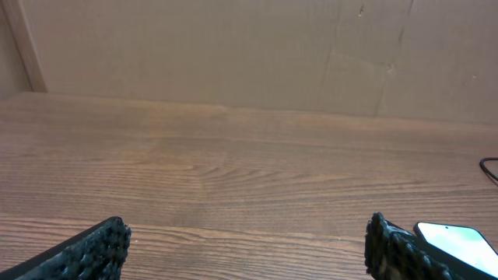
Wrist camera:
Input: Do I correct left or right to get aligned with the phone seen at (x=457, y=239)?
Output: right
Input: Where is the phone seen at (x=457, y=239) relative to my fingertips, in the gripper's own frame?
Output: right: 24.6 cm, down: 16.4 cm, forward: 14.4 cm
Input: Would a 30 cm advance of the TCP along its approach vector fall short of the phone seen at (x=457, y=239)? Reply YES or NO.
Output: NO
